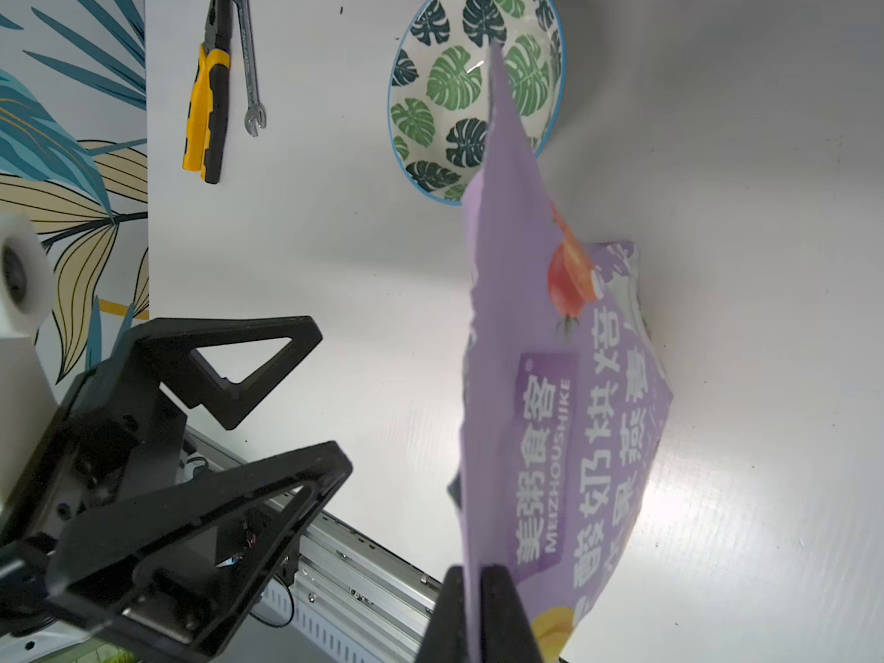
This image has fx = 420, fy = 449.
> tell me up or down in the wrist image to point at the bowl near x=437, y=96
up
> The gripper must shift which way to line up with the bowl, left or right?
left
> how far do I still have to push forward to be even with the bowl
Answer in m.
0.274
